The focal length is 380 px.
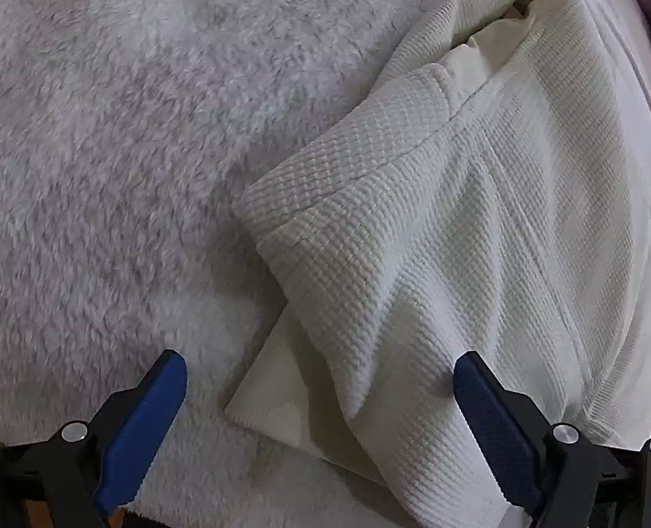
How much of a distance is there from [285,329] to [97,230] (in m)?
0.077

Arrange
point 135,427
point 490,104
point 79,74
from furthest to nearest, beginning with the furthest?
point 490,104
point 79,74
point 135,427

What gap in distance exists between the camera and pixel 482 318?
13.8 cm

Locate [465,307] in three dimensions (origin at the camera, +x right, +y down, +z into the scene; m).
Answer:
(0.053, 0.017, 0.137)

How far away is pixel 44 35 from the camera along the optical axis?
0.304 feet

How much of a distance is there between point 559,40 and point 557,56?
0.011 metres

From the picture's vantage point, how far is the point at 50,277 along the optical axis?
0.350ft

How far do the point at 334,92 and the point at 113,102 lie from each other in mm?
88

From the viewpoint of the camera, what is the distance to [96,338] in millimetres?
115

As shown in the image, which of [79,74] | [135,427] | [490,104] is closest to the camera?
[135,427]

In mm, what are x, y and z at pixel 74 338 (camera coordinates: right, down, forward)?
(-90, 27, 112)

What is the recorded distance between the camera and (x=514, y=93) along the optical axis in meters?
0.148

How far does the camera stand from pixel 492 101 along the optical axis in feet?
0.467

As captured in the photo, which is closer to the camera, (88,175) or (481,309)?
(88,175)

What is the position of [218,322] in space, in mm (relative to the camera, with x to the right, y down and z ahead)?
(-39, 22, 134)

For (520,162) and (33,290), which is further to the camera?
(520,162)

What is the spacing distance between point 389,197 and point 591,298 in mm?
144

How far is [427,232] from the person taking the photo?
0.442ft

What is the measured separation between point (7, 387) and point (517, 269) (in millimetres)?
215

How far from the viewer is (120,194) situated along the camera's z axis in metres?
0.115

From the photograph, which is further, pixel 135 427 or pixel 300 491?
pixel 300 491

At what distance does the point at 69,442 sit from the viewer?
0.205ft

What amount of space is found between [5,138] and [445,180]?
0.548ft
